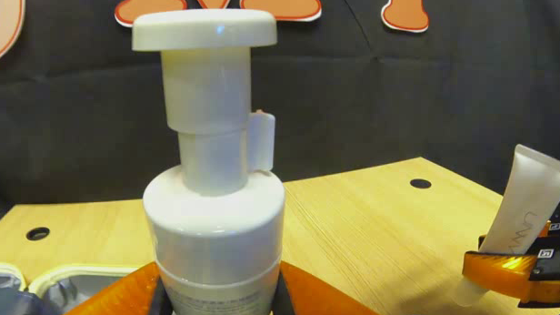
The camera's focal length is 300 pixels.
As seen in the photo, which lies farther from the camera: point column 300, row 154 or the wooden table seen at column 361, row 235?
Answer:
point column 300, row 154
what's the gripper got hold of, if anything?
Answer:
it looks like it's holding a white bottle with a pump top between its orange fingers.
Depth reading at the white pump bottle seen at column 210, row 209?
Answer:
approximately 8.6 cm
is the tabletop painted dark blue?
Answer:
no, it's a light yellowish wood colour.
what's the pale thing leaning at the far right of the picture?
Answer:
a white tube
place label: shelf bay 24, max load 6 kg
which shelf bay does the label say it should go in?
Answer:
bay 24
